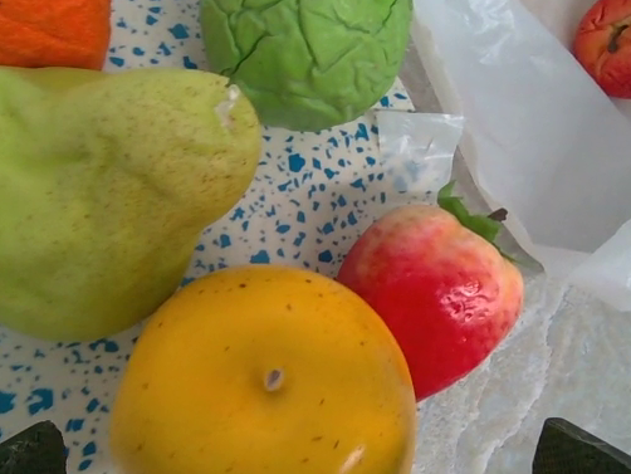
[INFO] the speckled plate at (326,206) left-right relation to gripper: Right
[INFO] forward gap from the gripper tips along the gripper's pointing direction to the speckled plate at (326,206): 11.7 cm
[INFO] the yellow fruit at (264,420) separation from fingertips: 0.9 cm
